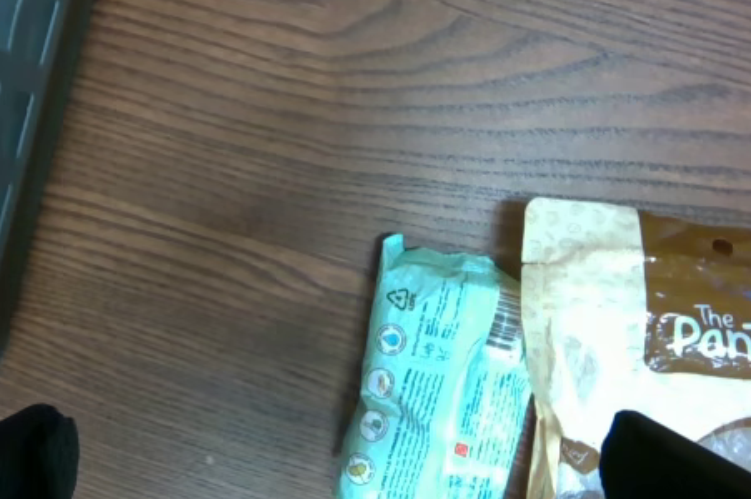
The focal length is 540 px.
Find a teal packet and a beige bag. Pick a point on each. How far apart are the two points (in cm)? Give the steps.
Teal packet: at (435, 429), depth ≈ 22.6 cm
Beige bag: at (693, 320), depth ≈ 19.8 cm
Difference in the image plane ≈ 10.3 cm
Depth difference = 22.6 − 19.8 = 2.8 cm
Total distance = √(difference in the image plane² + depth difference²) = √(10.3² + 2.8²) = 10.7 cm
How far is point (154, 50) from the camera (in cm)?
24.9
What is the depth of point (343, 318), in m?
0.253
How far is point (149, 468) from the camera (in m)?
0.266
